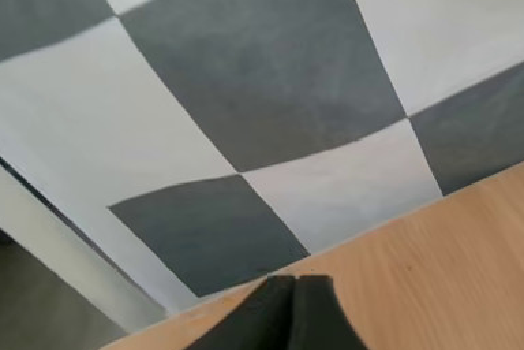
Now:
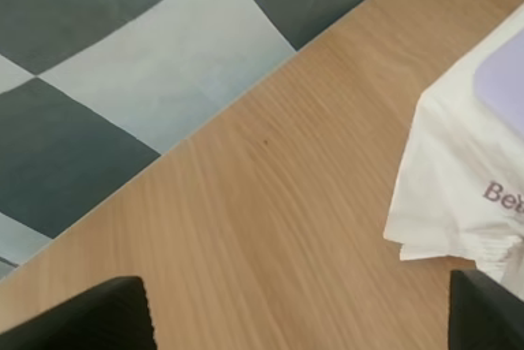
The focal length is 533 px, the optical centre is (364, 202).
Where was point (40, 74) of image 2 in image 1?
[242, 172]
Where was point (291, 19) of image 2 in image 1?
[446, 170]
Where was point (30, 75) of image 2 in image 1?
[235, 172]
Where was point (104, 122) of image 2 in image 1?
[274, 215]
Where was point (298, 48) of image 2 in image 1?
[446, 193]
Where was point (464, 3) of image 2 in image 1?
out of view
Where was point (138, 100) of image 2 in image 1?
[307, 205]
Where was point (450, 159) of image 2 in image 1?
out of view
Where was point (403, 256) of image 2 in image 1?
out of view
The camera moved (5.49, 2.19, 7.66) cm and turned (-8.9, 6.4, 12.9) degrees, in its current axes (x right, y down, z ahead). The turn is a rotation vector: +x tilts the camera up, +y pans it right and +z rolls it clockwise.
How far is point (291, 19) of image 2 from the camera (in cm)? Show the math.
Match in image 1: (446, 170)
Lens distortion: small
With the camera's turn undone = (446, 170) rotated by (8.9, -6.4, -12.9) degrees = (369, 76)
Parallax in x = 369 - 291 = 78 px
Pixels from centre = 369 - 364 = 5 px
Depth = (focal length · move right - pixels from centre · move ahead) / parallax = (533 · 5.49 - 5 · 7.66) / 78 = (2926.17 - 38.3) / 78 = 2887.87 / 78 = 37.0 cm
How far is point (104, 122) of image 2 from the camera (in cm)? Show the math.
Match in image 1: (274, 215)
Lens distortion: small
With the camera's turn undone = (274, 215) rotated by (8.9, -6.4, -12.9) degrees = (207, 159)
Parallax in x = 207 - 104 = 103 px
Pixels from centre = 207 - 364 = -157 px
Depth = (focal length · move right - pixels from centre · move ahead) / parallax = (533 · 5.49 - (-157) · 7.66) / 103 = (2926.17 - (-1202.62)) / 103 = 4128.79 / 103 = 40.1 cm
